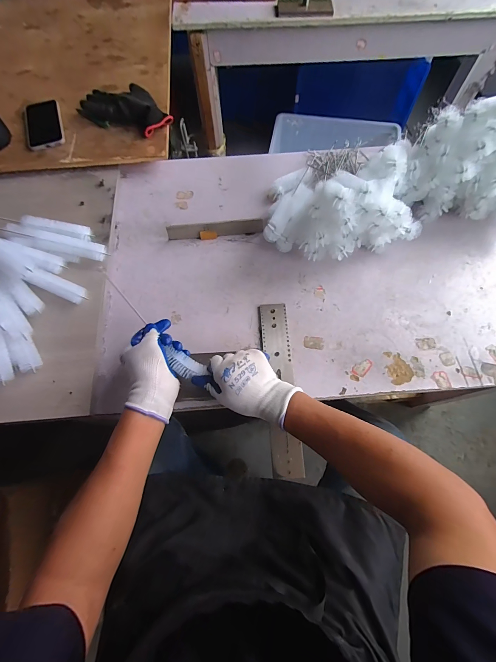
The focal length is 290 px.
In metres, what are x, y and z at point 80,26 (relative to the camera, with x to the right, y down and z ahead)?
(-0.505, -0.920, 0.888)

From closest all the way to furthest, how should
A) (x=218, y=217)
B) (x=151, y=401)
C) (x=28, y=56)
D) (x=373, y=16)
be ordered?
(x=151, y=401) → (x=218, y=217) → (x=28, y=56) → (x=373, y=16)

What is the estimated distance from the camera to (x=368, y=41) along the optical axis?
3.448ft

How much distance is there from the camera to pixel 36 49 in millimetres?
836

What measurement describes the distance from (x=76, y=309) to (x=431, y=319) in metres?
0.661

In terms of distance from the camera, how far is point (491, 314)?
555 millimetres

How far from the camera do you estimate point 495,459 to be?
1.109 m

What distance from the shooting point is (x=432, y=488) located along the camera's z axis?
0.285m

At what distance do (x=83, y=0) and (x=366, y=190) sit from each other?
1.199m

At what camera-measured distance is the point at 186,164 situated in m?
0.704

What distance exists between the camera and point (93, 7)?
92.7 centimetres

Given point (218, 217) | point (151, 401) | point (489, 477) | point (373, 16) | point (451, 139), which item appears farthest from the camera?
point (489, 477)

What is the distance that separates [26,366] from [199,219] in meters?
0.440

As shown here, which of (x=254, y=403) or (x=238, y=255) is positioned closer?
(x=254, y=403)

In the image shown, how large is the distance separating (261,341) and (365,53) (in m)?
1.238

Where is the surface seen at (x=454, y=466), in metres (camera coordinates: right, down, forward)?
(0.761, 0.500, 1.082)

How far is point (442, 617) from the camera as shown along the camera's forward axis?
0.684ft

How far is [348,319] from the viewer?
55.6cm

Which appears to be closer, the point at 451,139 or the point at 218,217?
the point at 451,139

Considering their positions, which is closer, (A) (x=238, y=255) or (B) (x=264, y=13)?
(A) (x=238, y=255)

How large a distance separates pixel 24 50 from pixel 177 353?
105.3 cm

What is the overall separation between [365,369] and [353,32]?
1.238 metres

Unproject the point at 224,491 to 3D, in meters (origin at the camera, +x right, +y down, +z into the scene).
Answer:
(-0.046, 0.314, 0.575)
